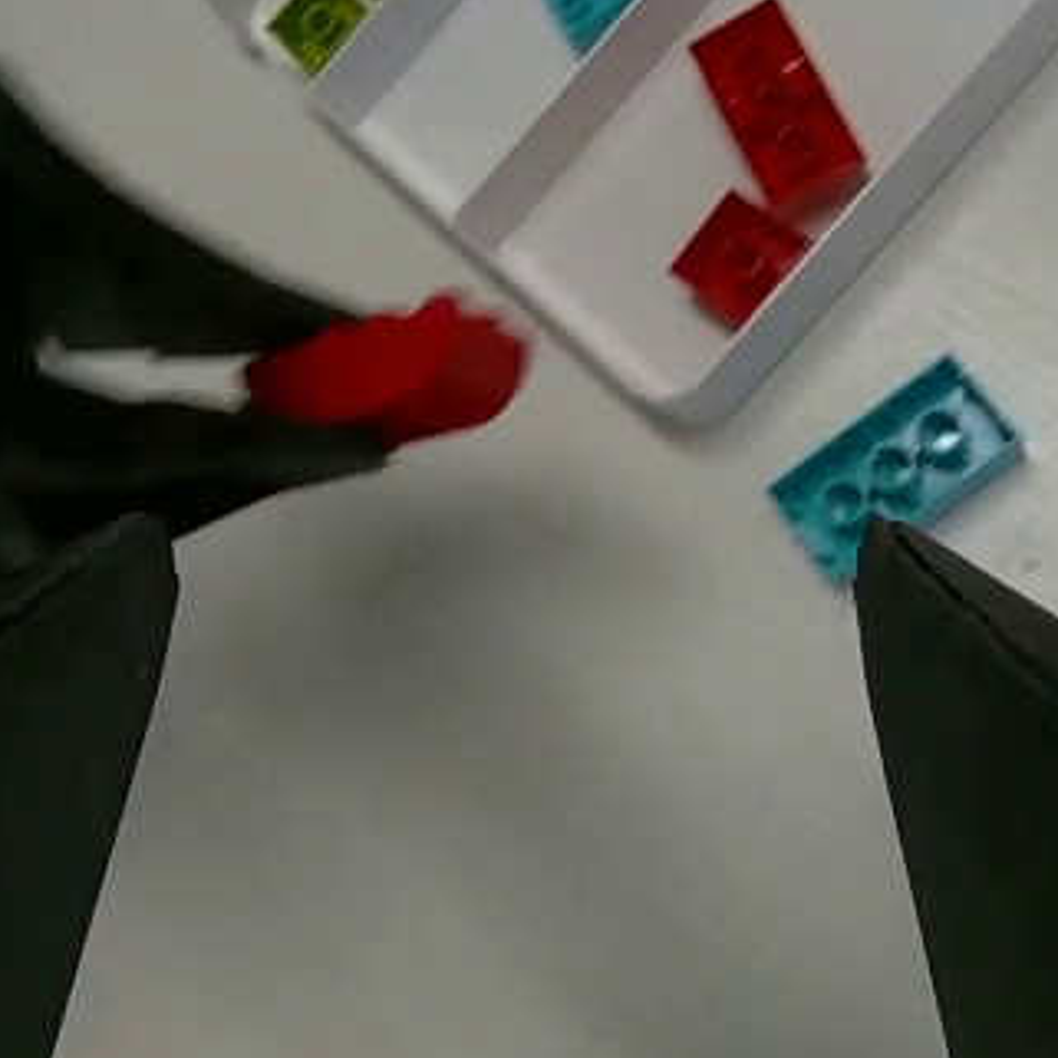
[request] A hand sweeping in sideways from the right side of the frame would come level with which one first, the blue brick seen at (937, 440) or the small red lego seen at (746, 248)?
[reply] the blue brick
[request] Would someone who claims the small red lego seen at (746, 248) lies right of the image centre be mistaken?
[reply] no
